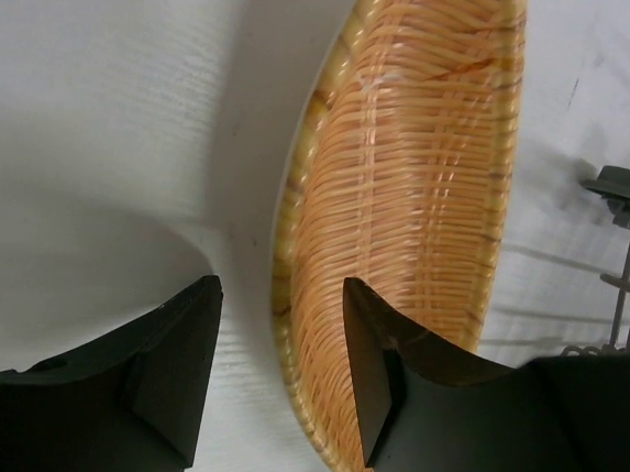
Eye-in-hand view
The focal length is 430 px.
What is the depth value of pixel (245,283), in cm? 15.8cm
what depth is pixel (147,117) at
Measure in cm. 12.1cm
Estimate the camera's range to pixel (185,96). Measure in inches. 4.9in
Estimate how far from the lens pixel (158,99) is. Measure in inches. 4.8in
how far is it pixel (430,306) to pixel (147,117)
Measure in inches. 5.5in
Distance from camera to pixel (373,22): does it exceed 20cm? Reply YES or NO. NO
